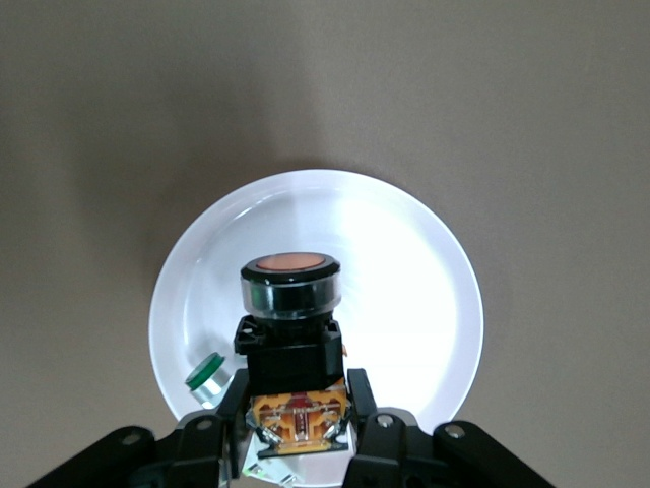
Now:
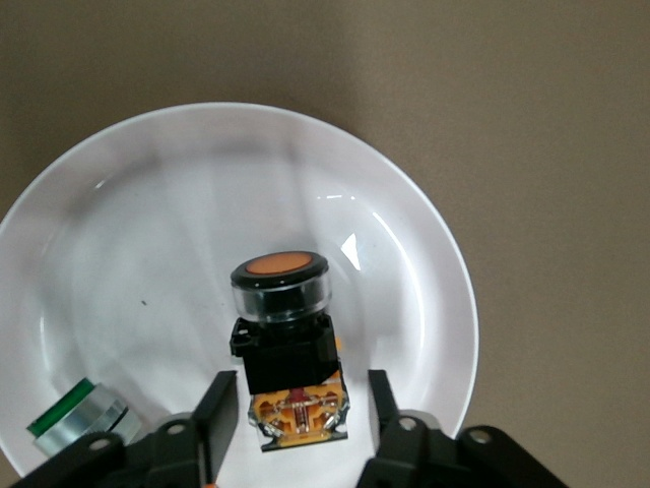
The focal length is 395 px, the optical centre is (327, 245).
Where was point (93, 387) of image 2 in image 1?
[223, 359]
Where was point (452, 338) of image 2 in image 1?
[465, 321]
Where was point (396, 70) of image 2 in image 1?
[423, 139]
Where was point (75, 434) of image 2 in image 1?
[216, 389]
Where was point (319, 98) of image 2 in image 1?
[370, 159]
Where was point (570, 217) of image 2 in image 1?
[547, 235]
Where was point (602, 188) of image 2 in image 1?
[570, 214]
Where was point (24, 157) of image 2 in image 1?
[173, 204]
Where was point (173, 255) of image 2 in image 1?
hidden
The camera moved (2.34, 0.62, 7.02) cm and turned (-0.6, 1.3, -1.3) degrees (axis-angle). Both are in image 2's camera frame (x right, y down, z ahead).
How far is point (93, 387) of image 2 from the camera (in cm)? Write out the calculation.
Same point in image 1: (223, 359)
Lens distortion: small
Corrected for the turn = (223, 359) rotated by (0.6, -1.3, 1.3) degrees = (211, 353)
Parallax in x = 211 - 93 = 118 px
Pixels from centre = 211 - 327 = -116 px
Depth = (focal length * move right - pixels from centre * move ahead) / parallax = (395 * 2.34 - (-116) * 7.02) / 118 = (924.3 - (-814.32)) / 118 = 1738.62 / 118 = 14.7 cm
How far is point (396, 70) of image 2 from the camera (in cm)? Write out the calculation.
Same point in image 1: (423, 139)
Lens distortion: small
Corrected for the turn = (423, 139) rotated by (0.6, -1.3, 1.3) degrees = (416, 137)
Parallax in y = 137 - 70 = 67 px
Pixels from centre = 137 - 245 = -108 px
Depth = (focal length * move down - pixels from centre * move ahead) / parallax = (395 * 0.62 - (-108) * 7.02) / 67 = (244.9 - (-758.16)) / 67 = 1003.06 / 67 = 15.0 cm
